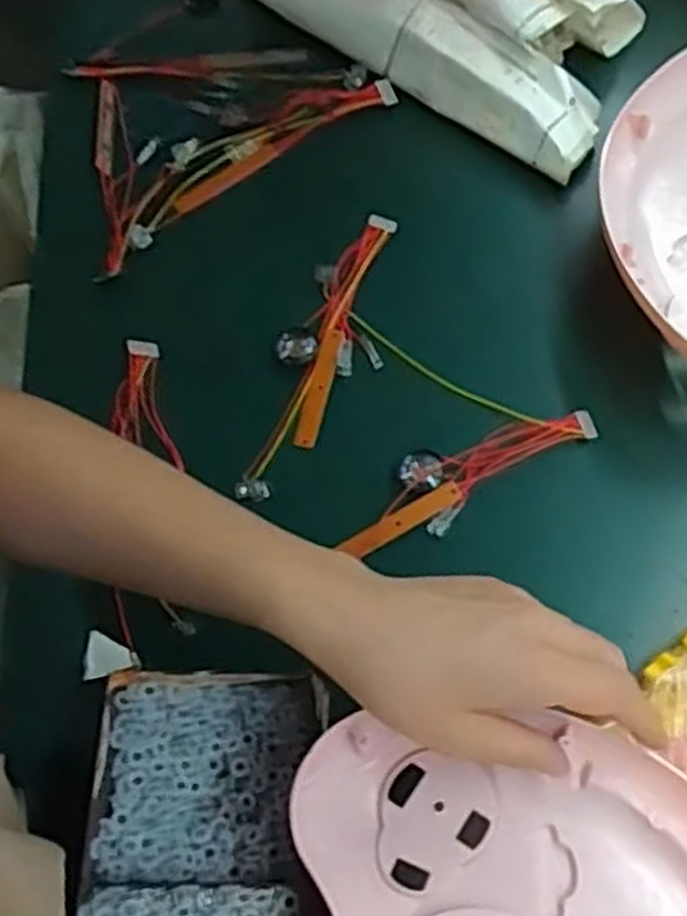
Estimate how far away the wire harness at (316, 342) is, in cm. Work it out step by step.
Edges: (351, 242), (268, 498)
Actual size ≈ 16.8 cm
Size in pixels = sqrt((351 - 268)^2 + (498 - 242)^2) = 269 px
Focal length ≈ 900 px
Distance = focal length * actual size / size in pixels = 900 * 16.8 / 269 = 56.2 cm
